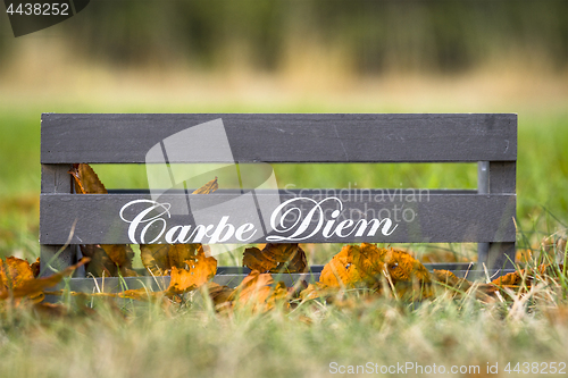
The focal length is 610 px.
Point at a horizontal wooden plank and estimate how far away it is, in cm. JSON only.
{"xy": [272, 220], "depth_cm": 46.1}
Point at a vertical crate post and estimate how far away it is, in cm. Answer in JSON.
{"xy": [56, 186], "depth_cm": 45.9}
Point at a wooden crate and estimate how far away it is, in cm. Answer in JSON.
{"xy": [292, 148], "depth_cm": 45.8}
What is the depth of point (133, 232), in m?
0.459
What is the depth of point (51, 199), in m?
0.453
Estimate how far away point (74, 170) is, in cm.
46.5
